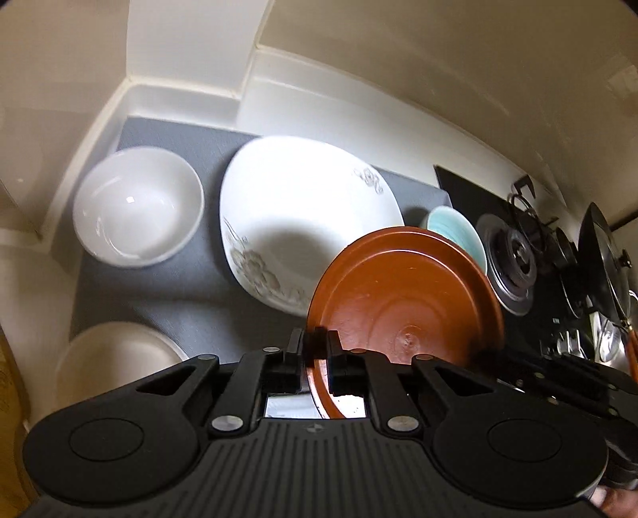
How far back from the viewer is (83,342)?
17.0cm

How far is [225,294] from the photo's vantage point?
0.850 feet

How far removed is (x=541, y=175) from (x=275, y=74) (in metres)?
0.689

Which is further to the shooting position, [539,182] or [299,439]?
[539,182]

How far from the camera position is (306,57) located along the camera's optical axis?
374 mm

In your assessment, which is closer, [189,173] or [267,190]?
[189,173]

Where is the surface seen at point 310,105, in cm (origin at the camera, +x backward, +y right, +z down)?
(-40.9, -0.9, -24.7)

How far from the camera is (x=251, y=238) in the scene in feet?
0.906

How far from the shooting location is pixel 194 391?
71 mm

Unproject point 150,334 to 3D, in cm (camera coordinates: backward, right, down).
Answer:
(-19.8, -12.4, 5.0)

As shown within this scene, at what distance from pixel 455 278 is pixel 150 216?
0.245 meters

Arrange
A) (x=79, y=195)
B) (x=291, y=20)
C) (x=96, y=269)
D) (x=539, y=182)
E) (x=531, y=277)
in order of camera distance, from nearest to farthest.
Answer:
(x=79, y=195) < (x=96, y=269) < (x=291, y=20) < (x=531, y=277) < (x=539, y=182)

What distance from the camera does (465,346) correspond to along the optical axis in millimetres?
166

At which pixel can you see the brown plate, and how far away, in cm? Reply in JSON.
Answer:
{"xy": [403, 303], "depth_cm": 17.1}

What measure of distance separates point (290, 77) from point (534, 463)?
0.496 m

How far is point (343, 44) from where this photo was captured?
351mm

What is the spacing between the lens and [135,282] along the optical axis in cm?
22.8

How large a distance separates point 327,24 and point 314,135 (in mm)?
174
